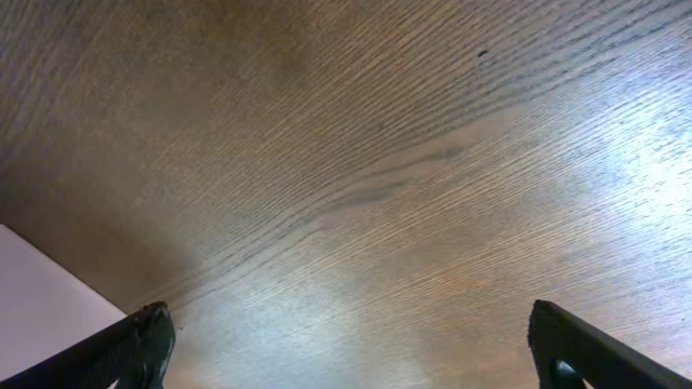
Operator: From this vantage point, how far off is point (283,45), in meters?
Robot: 0.18 meters, roughly.
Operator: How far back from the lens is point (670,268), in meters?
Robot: It's about 0.21 meters away.
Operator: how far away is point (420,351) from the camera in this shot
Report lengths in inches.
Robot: 11 inches.
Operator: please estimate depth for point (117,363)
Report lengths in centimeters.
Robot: I'd say 7 centimeters.
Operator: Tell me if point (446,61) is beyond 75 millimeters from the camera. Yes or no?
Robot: yes
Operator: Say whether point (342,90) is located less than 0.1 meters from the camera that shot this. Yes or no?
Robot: no
